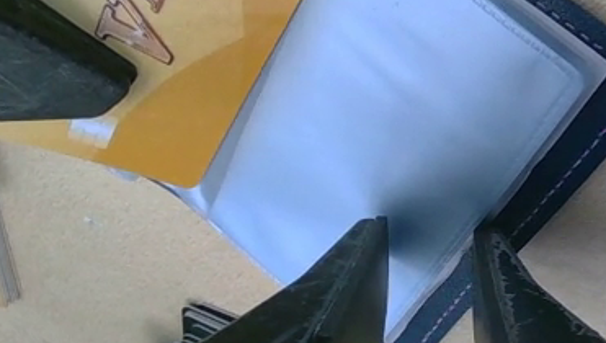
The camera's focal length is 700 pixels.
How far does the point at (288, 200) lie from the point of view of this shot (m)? 0.165 m
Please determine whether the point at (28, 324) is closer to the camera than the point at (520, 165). No
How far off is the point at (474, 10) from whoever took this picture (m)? 0.116 m
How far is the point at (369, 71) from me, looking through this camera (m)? 0.134 m
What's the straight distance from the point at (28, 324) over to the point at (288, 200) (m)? 0.150 m
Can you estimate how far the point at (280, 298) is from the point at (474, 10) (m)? 0.056 m
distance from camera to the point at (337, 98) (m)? 0.142 m
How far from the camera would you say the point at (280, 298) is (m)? 0.105 m
